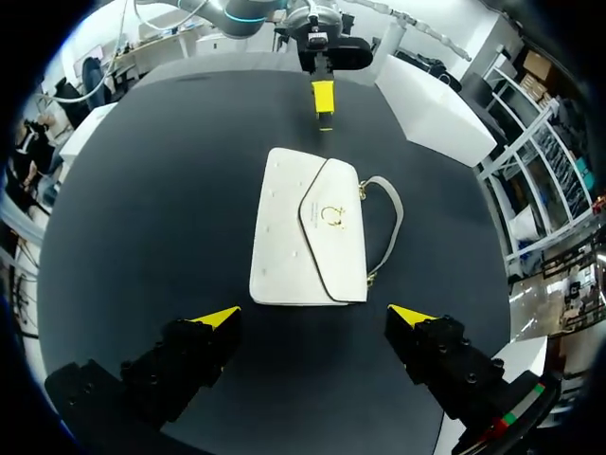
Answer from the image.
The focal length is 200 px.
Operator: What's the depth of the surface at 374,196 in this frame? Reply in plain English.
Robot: Approximately 33.6 cm.
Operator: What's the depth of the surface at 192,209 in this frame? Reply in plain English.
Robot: Approximately 26.0 cm.
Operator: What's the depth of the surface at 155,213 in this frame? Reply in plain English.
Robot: Approximately 24.2 cm.
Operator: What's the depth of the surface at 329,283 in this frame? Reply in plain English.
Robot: Approximately 20.3 cm.
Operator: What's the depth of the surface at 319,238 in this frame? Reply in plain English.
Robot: Approximately 21.9 cm.
